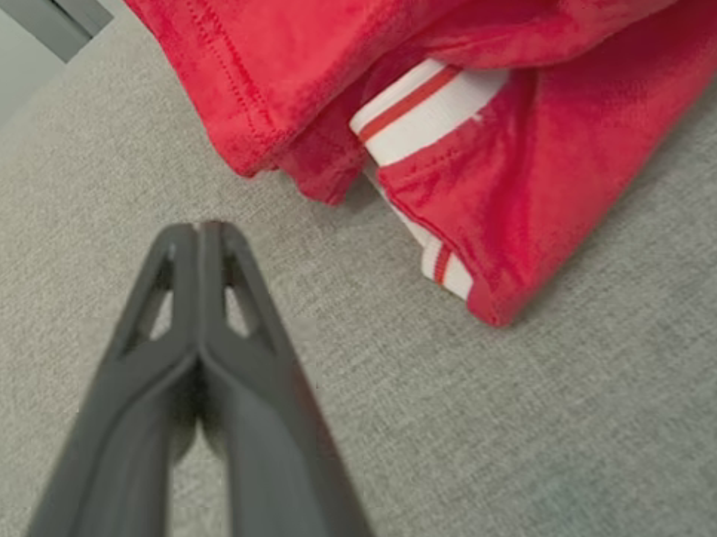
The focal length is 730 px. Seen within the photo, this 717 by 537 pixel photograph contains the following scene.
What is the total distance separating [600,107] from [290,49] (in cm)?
7.5

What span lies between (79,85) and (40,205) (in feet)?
0.287

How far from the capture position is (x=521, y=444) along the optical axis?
169 mm

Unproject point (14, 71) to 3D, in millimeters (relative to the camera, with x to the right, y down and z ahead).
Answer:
(-342, -196, 669)

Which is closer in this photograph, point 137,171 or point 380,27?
point 380,27

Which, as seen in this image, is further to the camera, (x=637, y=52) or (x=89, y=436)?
(x=637, y=52)

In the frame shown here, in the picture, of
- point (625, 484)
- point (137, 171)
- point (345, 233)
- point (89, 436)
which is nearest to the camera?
point (89, 436)

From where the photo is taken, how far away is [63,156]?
32.1 cm

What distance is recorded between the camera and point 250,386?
0.076 meters

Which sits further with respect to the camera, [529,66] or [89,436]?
[529,66]

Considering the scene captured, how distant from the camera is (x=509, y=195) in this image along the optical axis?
176 millimetres

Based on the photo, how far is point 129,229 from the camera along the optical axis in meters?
0.261

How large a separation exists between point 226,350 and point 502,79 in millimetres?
127

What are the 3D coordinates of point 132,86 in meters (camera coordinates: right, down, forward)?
(-0.101, -0.082, 0.316)

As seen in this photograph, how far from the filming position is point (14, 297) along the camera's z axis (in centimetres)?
27.8

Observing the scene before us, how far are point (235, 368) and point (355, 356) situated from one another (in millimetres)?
117

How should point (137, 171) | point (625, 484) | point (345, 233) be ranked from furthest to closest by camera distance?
point (137, 171), point (345, 233), point (625, 484)

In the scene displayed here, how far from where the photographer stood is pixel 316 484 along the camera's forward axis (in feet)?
0.222

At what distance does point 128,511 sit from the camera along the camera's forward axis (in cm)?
6.4

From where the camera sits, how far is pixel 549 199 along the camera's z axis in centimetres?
17.2

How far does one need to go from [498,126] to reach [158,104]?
0.166 m

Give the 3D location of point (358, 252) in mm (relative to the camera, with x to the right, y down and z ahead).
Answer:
(-1, -4, 207)

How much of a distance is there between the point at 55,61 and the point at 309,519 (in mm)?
723
